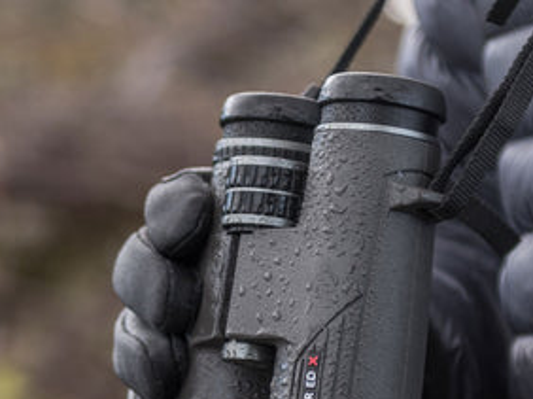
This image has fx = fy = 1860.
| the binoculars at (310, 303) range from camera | 22.5 inches |
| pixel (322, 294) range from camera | 22.4 inches |
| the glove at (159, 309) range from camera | 23.9 inches |
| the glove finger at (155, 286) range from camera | 23.9 inches |
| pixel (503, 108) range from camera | 22.7 inches |
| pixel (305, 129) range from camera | 23.6 inches |
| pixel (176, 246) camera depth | 23.9 inches |
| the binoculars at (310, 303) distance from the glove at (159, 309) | 2.4 inches |
